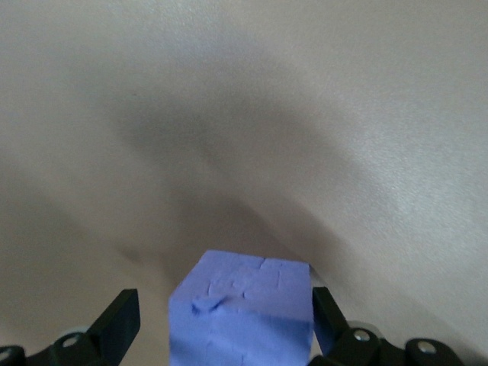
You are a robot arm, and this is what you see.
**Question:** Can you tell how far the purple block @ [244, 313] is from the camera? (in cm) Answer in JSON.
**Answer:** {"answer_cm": 11.2}

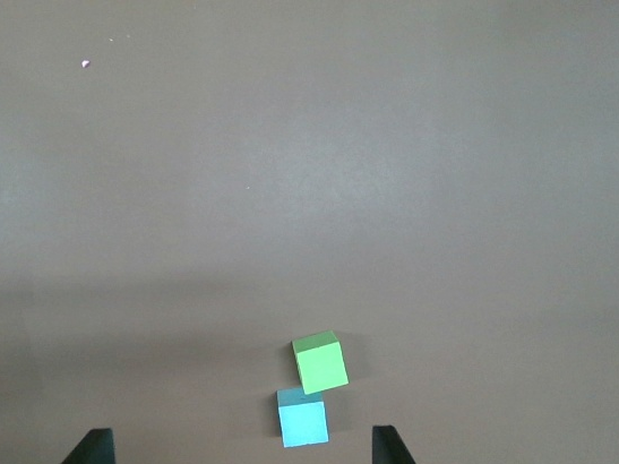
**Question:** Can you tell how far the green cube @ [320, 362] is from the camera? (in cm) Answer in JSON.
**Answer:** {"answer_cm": 57.3}

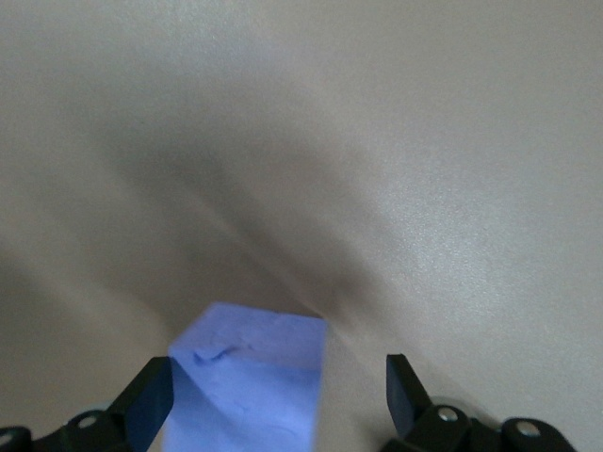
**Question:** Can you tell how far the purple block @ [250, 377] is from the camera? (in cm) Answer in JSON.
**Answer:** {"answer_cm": 13.4}

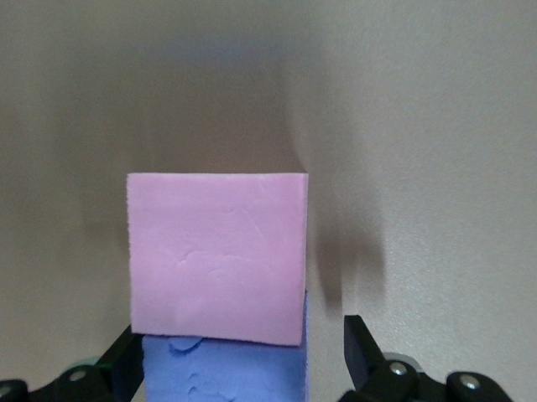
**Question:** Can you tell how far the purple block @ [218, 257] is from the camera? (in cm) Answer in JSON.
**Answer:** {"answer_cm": 10.9}

